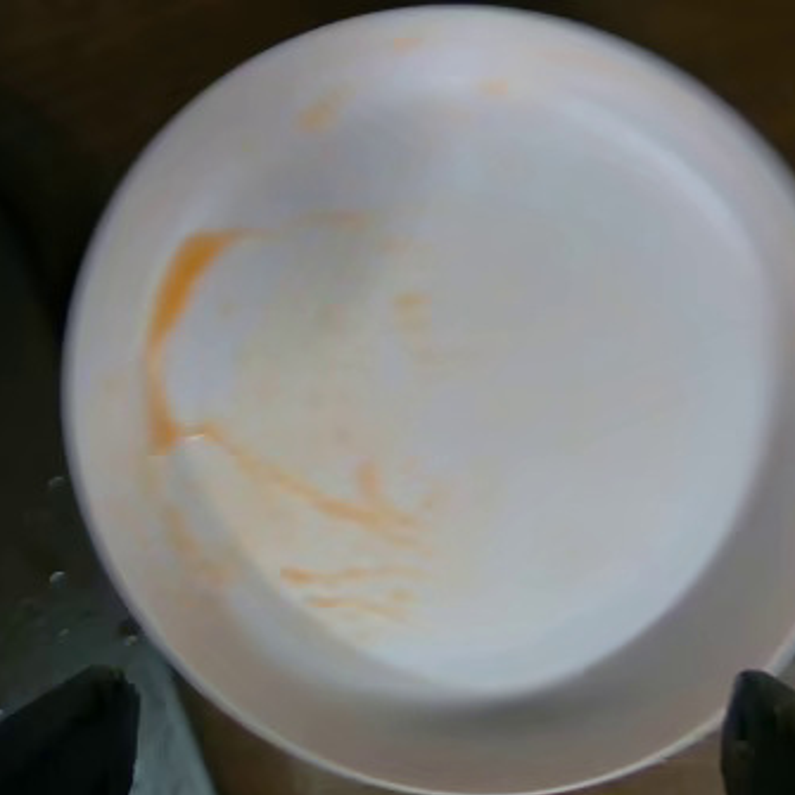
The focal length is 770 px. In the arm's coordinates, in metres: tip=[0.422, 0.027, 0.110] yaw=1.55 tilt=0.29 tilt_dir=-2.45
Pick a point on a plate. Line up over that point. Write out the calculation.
Plate: pixel (466, 378)
Where the gripper would land: (510, 467)
Offset right in the picture: about -0.012 m
Offset up in the picture: about 0.024 m
Picture right, in the arm's axes = (cos(yaw), sin(yaw)) = (cos(1.55), sin(1.55)) = (0.021, 1.000)
Picture up, in the arm's axes = (-sin(yaw), cos(yaw)) = (-1.000, 0.021)
Move = offset right * picture right + offset up * picture up = -0.012 * (0.021, 1.000) + 0.024 * (-1.000, 0.021) = (-0.024, -0.011) m
New position = tip + move = (0.422, 0.027) + (-0.024, -0.011) = (0.398, 0.016) m
Distance to move = sqrt((-0.024)^2 + (-0.011)^2) = 0.026 m
Lined up already (within 0.02 m)? 0.026 >= 0.02, so no
